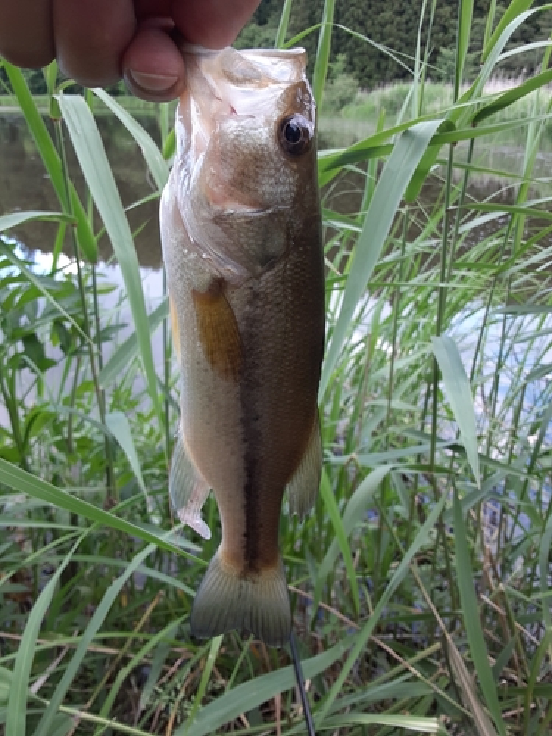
**Question:** Based on this photo, what's the distance between the green grass blade at pixel 112,221 and the spot at 96,28 in cm? Just the number.
**Answer:** 9.7

**Question:** I'm trying to tell which is farther from the camera, the green grass blade at pixel 112,221 or the spot at 96,28.
**Answer:** green grass blade at pixel 112,221

**Question:** distance camera the spot at 246,278
Measure in cm. Just the number.
**Answer:** 38.8

**Question:** distance camera the spot at 218,479
Measure in cm. Just the number.
**Answer:** 41.4

